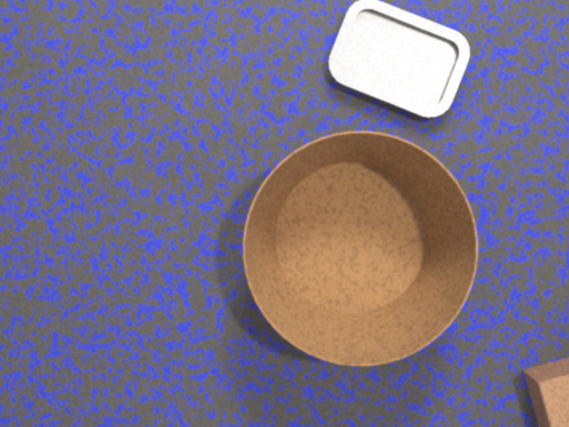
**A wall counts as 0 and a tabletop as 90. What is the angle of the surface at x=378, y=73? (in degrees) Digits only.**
90

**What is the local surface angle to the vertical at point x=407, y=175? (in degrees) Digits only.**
15

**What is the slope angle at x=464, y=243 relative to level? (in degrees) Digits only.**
79

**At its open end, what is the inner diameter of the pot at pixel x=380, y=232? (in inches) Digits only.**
5.5

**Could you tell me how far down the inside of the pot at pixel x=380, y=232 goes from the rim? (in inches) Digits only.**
2.9

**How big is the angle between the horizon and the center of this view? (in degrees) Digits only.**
87

